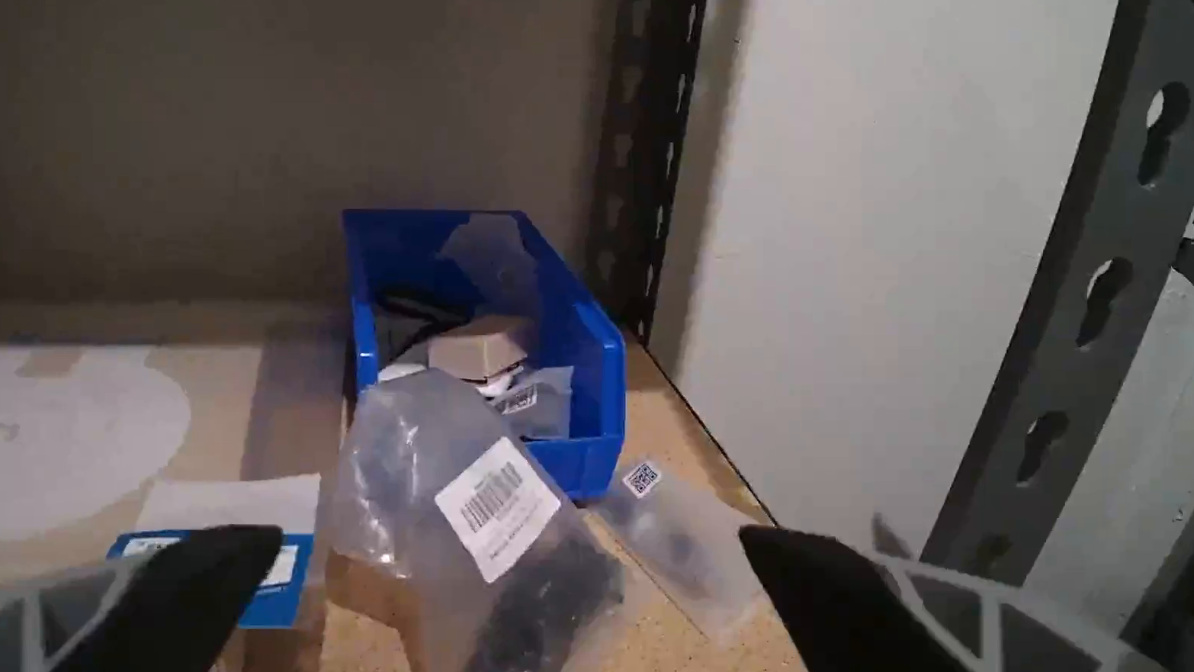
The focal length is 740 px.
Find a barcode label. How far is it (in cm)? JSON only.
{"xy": [495, 572], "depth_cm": 21.3}
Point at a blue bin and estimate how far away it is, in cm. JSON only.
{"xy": [583, 437], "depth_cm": 31.4}
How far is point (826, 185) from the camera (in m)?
0.502
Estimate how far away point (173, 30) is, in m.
0.380
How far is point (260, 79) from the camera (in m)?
0.401
